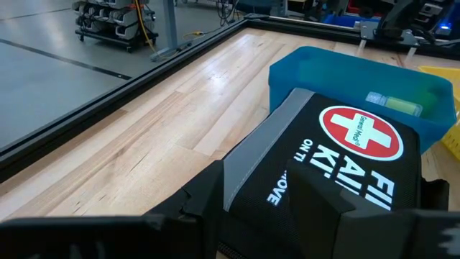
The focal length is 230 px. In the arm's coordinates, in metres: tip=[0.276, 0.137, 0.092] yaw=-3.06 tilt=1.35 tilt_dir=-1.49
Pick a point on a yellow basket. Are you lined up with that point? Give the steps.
Yellow basket: pixel (443, 70)
Where the gripper would land if lowered vertically: (251, 211)
Gap right in the picture: about 0.317 m
Gap up in the picture: about 0.270 m
Picture right, in the arm's axes = (cos(yaw), sin(yaw)) = (cos(-3.06), sin(-3.06)) = (-0.997, -0.082)
Picture up, in the arm's axes = (-sin(yaw), cos(yaw)) = (0.082, -0.997)
Move = gap right * picture right + gap up * picture up = 0.317 * (-0.997, -0.082) + 0.270 * (0.082, -0.997) = (-0.294, -0.295) m
Target = tip + move = (0.276, 0.137) + (-0.294, -0.295) = (-0.018, -0.158) m
Distance to move = sqrt((-0.294)^2 + (-0.295)^2) = 0.416 m
Lined up (within 0.02 m)? 0.416 >= 0.02, so no
